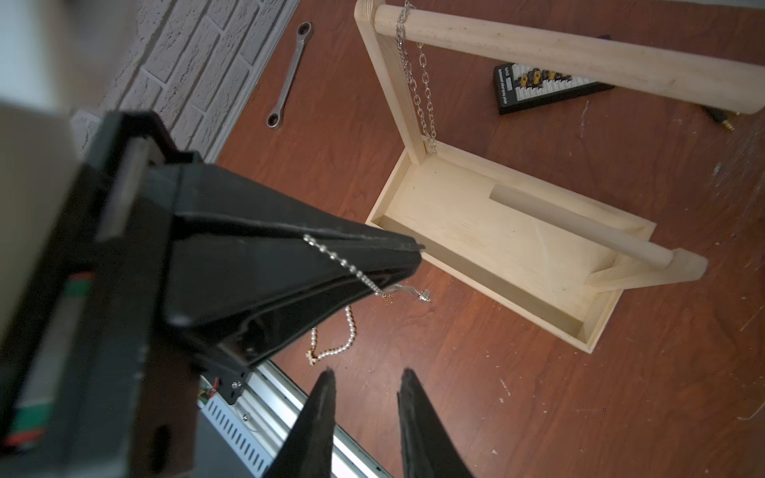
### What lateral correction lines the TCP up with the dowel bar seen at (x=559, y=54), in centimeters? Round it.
11 centimeters right

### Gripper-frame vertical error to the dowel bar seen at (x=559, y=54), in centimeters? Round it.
11 centimeters up

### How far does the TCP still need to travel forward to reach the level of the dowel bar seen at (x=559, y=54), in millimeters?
119 millimeters

